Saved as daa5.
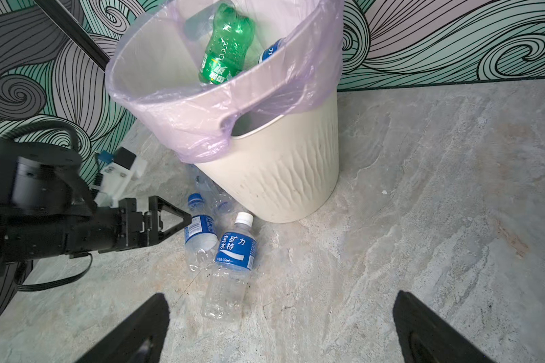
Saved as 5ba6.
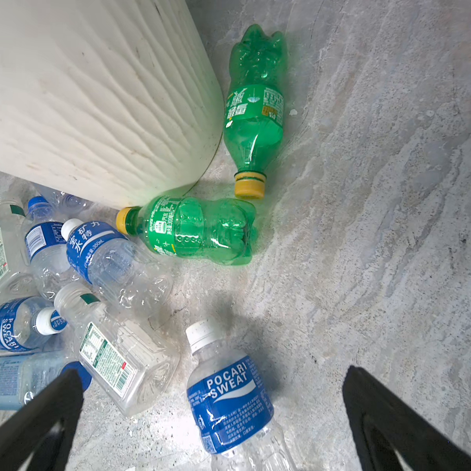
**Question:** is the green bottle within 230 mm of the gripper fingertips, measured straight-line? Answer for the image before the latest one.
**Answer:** no

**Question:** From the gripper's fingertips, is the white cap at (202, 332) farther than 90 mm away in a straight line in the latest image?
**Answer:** yes

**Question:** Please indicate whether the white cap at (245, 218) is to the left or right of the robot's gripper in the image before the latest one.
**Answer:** left

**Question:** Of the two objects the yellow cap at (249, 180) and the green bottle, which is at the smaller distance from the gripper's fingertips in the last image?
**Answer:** the green bottle

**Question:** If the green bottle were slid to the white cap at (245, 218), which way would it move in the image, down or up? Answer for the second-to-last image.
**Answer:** down

